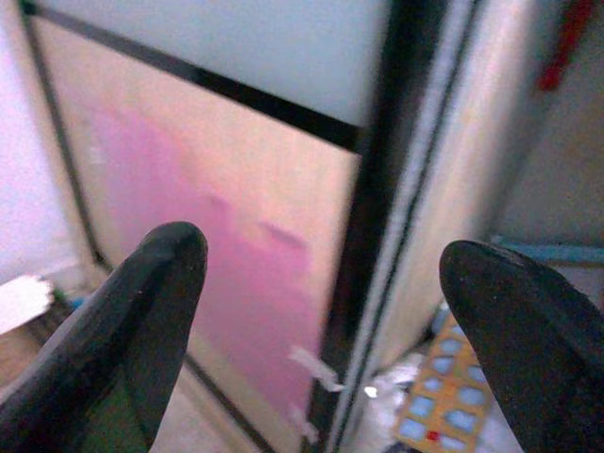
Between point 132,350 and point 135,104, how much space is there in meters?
0.485

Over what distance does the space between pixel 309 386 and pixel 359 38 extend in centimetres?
38.2

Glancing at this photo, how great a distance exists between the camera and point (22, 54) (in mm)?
693

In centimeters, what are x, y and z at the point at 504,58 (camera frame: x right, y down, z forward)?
(19.8, -16.6, 37.9)

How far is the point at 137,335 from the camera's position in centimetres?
6.1

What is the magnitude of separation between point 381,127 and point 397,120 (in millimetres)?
12

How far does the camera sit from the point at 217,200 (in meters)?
0.421

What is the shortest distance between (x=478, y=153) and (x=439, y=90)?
0.783ft

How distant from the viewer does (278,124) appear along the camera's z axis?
313 millimetres

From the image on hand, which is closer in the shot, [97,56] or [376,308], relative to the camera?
[376,308]

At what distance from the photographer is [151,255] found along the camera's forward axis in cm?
7.5

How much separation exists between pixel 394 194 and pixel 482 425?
39.7 cm

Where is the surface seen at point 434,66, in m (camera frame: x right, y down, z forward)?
(0.078, -0.096, 0.231)

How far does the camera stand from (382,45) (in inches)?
9.16

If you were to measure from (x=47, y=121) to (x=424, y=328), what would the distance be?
83.3 cm

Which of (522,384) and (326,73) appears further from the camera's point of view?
(326,73)

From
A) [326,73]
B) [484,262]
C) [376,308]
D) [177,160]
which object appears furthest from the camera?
[177,160]

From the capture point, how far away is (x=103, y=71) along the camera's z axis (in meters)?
0.505

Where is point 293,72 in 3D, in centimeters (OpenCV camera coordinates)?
(-0.9, -11.5, 28.9)

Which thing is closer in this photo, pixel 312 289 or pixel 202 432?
pixel 312 289

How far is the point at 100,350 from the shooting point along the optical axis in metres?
0.056

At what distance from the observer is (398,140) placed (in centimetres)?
26.0

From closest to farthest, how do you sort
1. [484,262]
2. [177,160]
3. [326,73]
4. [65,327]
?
[65,327]
[484,262]
[326,73]
[177,160]
